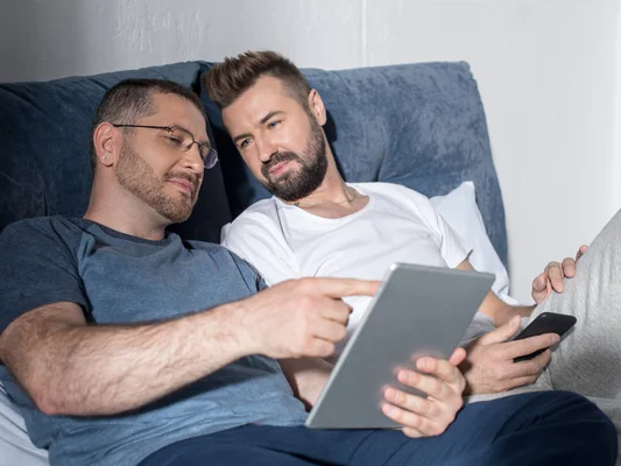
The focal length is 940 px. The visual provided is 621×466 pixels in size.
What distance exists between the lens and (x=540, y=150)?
341 cm

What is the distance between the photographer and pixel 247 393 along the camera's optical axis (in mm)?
1405

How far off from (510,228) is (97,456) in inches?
90.0

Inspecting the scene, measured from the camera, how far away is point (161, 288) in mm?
1453

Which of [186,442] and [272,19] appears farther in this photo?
[272,19]

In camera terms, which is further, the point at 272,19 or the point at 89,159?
the point at 272,19

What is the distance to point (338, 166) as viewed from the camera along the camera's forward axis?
2249mm

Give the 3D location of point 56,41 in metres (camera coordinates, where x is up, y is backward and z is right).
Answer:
(0.43, -2.09, -0.57)

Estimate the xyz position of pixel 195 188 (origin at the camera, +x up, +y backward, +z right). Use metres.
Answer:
(0.08, -1.74, -0.21)

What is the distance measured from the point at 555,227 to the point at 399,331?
2508 millimetres

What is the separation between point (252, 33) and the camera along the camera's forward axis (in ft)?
8.21

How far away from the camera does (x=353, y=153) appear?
227 cm

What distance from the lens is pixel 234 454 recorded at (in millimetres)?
1240

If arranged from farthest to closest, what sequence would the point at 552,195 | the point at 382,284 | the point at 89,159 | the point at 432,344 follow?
the point at 552,195
the point at 89,159
the point at 432,344
the point at 382,284

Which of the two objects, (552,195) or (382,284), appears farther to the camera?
(552,195)

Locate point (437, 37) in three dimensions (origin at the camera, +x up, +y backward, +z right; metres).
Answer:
(0.63, -3.04, 0.41)

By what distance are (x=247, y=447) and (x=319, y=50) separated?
1655 millimetres

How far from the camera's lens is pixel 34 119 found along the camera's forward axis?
1.67 meters

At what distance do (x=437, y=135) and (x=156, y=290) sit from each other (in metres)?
1.20

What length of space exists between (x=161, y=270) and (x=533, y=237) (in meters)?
2.17

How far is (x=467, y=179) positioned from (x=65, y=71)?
42.0 inches

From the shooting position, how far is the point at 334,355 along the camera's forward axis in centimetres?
181

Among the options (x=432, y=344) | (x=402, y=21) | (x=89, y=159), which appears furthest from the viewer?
(x=402, y=21)
